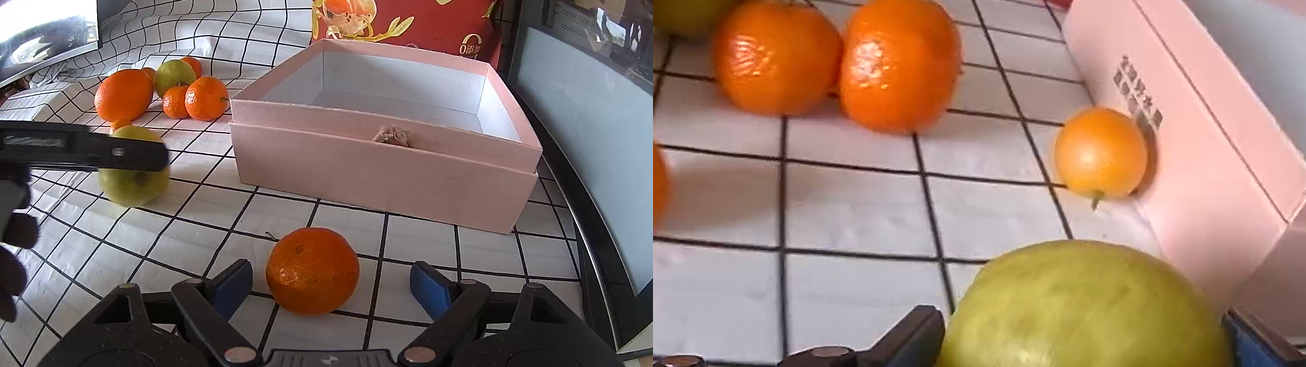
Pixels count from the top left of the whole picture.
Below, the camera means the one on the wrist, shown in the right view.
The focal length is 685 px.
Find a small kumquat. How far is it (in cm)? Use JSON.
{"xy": [1101, 152], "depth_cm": 23.7}
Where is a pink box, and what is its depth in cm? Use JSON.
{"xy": [1266, 145], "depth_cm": 19.9}
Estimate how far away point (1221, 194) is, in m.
0.216
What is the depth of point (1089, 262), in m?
0.126
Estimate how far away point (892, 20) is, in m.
0.213
